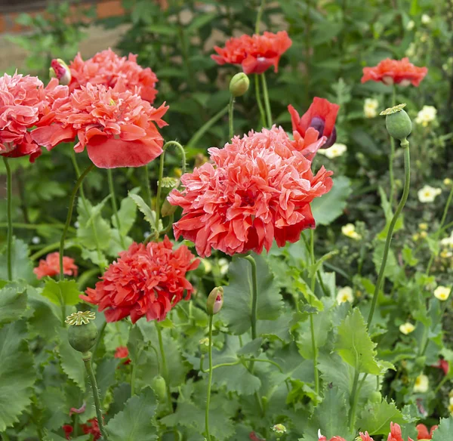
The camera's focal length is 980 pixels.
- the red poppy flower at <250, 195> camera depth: 64.6 centimetres
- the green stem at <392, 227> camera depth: 67.1 centimetres
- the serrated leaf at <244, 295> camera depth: 79.0 centimetres
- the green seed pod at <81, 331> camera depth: 64.0 centimetres
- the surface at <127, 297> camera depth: 71.4 centimetres
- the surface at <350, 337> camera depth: 70.1 centimetres
